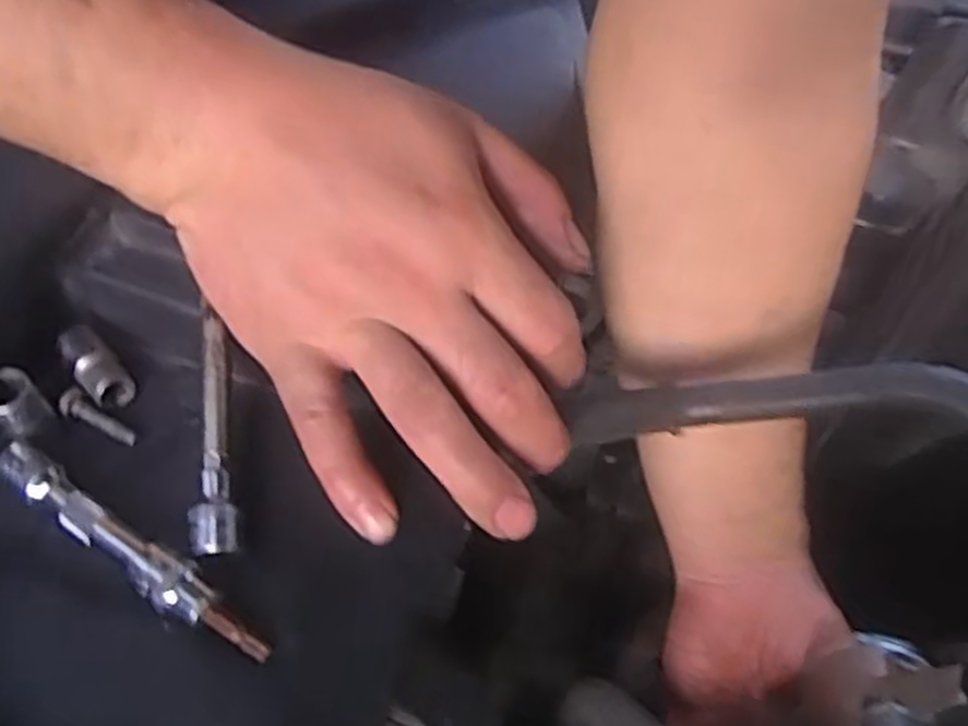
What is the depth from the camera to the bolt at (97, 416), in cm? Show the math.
Edges: (63, 392), (133, 446)
Real size parallel to the image plane ≈ 3.0 cm
Size in pixels = √((133 - 63)² + (446 - 392)²) = 88 px
Focal length ≈ 870 px
Distance = focal length · real size / size in pixels = 870 · 3.0 / 88 = 29.7 cm
